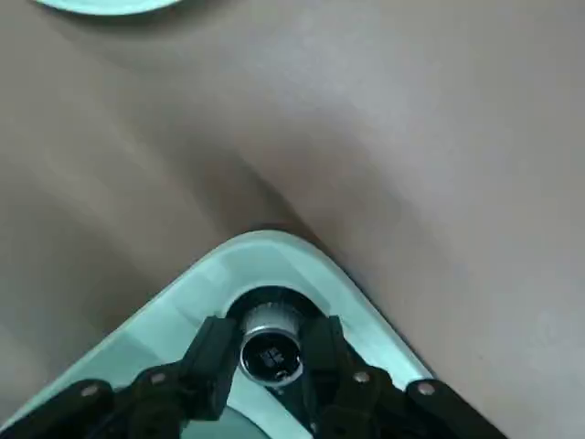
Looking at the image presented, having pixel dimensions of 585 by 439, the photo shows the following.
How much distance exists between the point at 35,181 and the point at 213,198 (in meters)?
0.112

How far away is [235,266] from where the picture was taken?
0.559ft

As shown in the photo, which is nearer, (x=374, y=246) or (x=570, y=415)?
(x=374, y=246)

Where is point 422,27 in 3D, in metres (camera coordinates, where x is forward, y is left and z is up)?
(0.185, -0.067, 0.103)

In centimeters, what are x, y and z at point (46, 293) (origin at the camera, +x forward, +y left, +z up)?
(23.7, 16.8, -4.7)

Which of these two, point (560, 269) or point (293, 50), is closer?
point (293, 50)

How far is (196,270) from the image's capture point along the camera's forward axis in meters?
0.172

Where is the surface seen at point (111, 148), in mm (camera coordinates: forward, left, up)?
(210, 110, 45)

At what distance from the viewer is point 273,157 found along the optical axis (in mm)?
207

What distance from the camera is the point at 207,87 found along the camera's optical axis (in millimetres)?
198

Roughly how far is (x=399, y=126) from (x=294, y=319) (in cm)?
12.1

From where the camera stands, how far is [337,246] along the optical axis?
0.219 m

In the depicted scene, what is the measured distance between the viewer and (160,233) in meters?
0.222

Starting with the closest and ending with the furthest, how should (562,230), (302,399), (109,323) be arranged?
(302,399), (562,230), (109,323)

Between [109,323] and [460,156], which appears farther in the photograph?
[109,323]

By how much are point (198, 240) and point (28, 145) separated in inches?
4.58

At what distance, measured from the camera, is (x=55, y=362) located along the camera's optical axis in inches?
9.87

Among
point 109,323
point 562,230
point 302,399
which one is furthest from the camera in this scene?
point 109,323

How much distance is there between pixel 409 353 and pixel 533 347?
0.108 meters

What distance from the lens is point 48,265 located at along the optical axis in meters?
0.232

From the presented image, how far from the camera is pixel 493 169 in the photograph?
0.664ft

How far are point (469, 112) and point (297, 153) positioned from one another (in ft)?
0.322
